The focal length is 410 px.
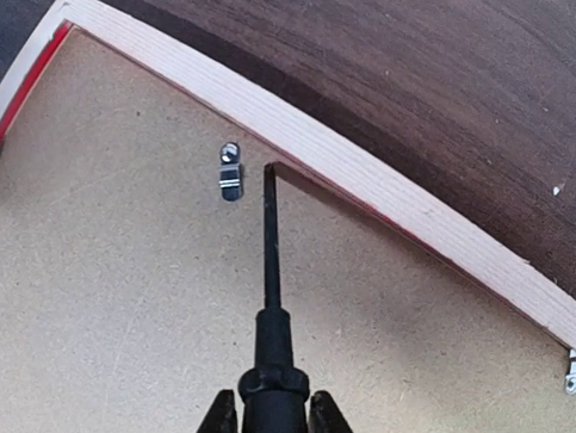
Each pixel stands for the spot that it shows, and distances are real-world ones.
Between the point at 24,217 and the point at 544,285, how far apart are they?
0.751 feet

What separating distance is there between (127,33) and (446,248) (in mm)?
159

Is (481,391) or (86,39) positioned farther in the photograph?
(86,39)

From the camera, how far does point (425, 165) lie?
0.158 metres

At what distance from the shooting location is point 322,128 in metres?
0.144

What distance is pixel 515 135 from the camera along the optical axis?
153 millimetres

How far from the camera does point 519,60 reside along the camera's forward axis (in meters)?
0.154

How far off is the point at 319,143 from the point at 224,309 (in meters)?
0.072

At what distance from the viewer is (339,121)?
0.535 ft

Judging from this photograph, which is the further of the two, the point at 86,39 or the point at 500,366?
the point at 86,39

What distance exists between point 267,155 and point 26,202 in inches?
4.76

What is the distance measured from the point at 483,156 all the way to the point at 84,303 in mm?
183

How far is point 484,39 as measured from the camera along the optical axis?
0.514ft

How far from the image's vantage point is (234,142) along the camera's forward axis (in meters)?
0.158

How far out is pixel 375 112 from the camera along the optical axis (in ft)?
0.529

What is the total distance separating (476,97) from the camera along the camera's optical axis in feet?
0.512

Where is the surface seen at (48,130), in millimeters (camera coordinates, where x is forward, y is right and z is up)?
(169, -116, 41)

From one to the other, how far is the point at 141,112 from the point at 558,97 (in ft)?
0.619

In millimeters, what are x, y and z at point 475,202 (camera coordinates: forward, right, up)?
(154, 77, 5)

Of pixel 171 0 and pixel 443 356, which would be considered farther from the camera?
pixel 171 0

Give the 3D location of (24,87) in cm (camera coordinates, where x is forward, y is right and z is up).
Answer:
(16.8, -13.4, 6.5)
